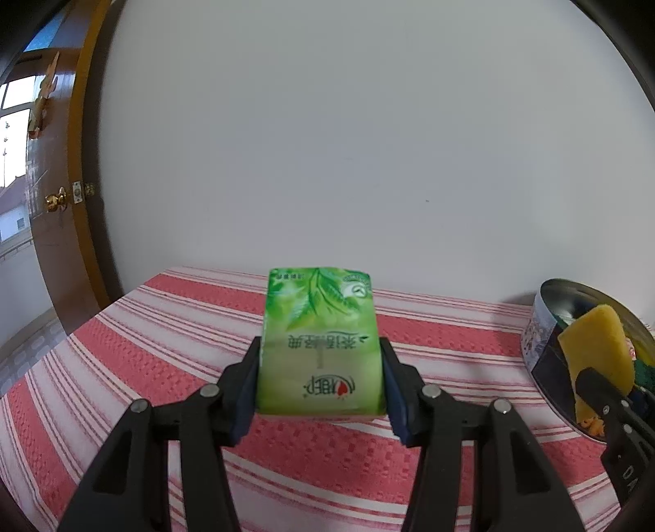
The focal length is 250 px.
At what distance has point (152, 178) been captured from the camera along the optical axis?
0.41m

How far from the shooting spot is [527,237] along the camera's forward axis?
27.3cm

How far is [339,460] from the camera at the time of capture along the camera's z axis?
5.37 inches

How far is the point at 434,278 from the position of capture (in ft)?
1.13

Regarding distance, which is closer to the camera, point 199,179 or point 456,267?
point 456,267

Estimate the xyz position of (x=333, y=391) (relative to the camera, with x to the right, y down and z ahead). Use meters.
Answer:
(0.005, 0.043, 0.090)

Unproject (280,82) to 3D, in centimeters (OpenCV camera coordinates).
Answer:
(-5.8, -29.3, 28.2)

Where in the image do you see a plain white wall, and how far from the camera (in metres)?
(328, 143), 0.310 metres

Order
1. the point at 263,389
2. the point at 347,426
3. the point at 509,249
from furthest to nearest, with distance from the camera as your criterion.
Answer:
1. the point at 509,249
2. the point at 347,426
3. the point at 263,389

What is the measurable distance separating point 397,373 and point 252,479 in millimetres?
122

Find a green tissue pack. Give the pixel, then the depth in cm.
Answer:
(321, 344), 10.1 cm

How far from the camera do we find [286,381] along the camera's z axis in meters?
0.09

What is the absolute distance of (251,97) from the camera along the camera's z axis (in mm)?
302

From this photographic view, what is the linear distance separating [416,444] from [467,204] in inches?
12.74

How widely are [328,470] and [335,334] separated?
104 millimetres

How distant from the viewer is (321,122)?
0.30m

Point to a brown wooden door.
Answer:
[49,184]

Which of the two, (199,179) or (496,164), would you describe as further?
(199,179)

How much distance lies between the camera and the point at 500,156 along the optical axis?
24.4 centimetres

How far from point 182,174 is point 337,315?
0.44m
